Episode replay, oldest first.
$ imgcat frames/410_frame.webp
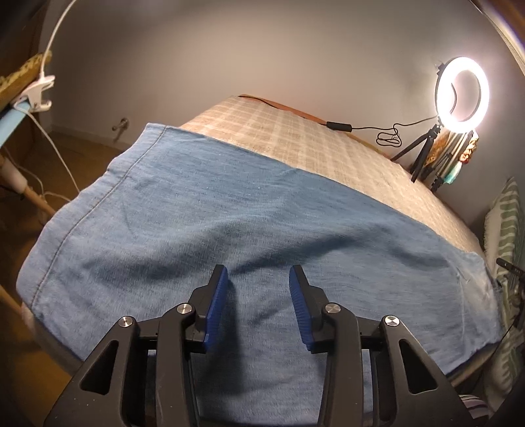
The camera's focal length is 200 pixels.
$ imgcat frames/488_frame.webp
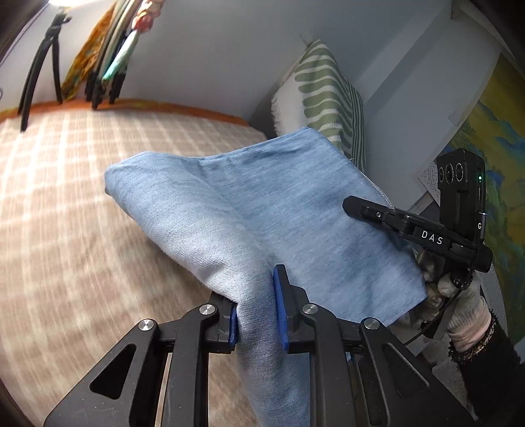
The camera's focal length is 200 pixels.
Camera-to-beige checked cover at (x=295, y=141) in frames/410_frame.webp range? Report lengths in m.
About 0.294 meters.
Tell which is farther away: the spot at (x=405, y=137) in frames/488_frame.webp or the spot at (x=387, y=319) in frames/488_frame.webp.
It's the spot at (x=405, y=137) in frames/488_frame.webp.
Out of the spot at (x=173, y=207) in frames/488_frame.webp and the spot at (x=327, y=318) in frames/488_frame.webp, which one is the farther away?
The farther one is the spot at (x=173, y=207) in frames/488_frame.webp.
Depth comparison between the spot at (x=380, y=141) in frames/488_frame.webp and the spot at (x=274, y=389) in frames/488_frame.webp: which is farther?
It's the spot at (x=380, y=141) in frames/488_frame.webp.
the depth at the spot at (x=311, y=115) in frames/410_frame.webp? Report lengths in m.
Looks like 0.475 meters.
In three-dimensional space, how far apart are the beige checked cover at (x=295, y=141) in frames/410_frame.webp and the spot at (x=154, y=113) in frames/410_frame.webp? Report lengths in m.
Straight line: 0.537 meters.
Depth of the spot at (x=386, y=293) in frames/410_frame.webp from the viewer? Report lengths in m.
That's 0.139 meters.
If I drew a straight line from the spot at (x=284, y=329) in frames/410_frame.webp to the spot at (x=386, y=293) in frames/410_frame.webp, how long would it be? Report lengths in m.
It's about 0.101 meters.
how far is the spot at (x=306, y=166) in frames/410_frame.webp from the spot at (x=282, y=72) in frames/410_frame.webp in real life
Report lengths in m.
Somewhere around 0.361 meters.
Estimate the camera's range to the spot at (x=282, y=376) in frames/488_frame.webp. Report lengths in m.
0.087 meters from the camera.
